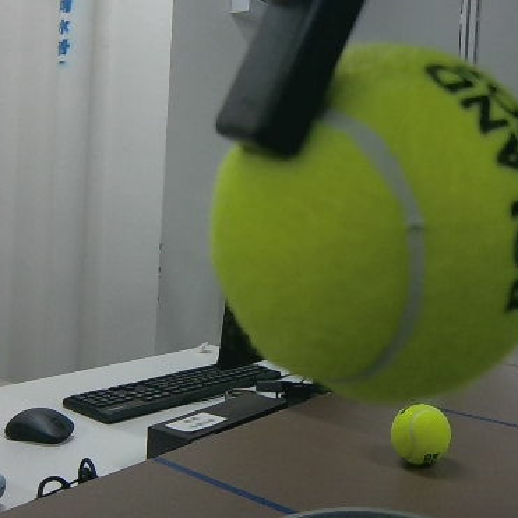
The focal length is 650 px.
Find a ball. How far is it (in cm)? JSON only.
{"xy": [388, 257], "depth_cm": 10.5}
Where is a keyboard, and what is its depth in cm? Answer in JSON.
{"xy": [145, 397], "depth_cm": 119.7}
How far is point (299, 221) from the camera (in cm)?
10.7
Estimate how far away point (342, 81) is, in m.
0.11
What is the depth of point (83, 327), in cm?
238.8
